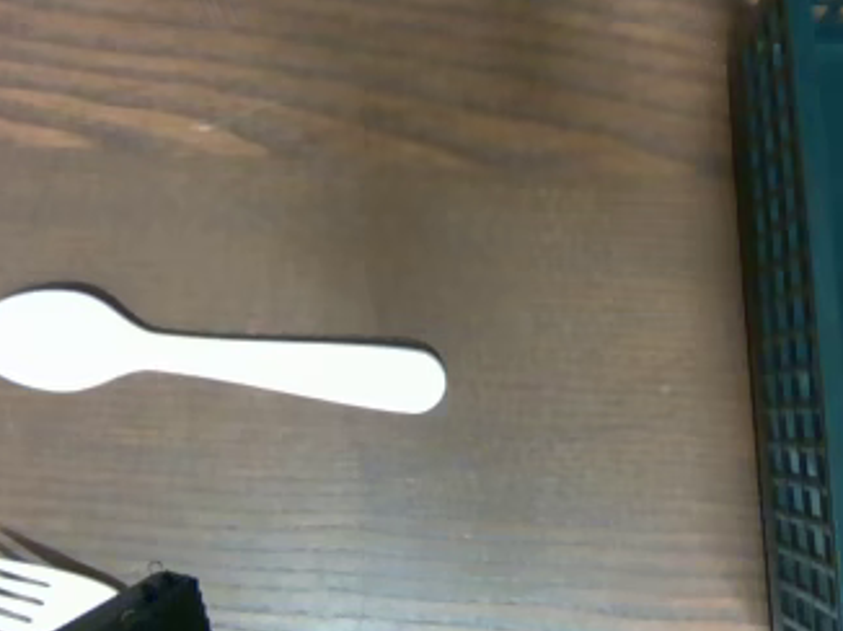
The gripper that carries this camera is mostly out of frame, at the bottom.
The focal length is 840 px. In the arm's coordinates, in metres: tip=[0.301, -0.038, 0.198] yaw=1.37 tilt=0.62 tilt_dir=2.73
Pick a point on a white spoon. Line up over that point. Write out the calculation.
White spoon: pixel (55, 340)
Where the gripper would land: (446, 500)
Error right in the image ≈ -0.135 m
Error up in the image ≈ 0.054 m
Image right, in the arm's axes = (cos(yaw), sin(yaw)) = (cos(1.37), sin(1.37)) = (0.199, 0.980)
Image up, in the arm's axes = (-sin(yaw), cos(yaw)) = (-0.980, 0.199)
Move = error right × image right + error up × image up = -0.135 × (0.199, 0.980) + 0.054 × (-0.980, 0.199) = (-0.080, -0.122) m
Goal = tip + move = (0.301, -0.038) + (-0.080, -0.122) = (0.221, -0.160) m
Length of the move = √((-0.080)² + (-0.122)²) = 0.146 m
Lined up before moving (within 0.02 m)? 0.146 ≥ 0.02, so no
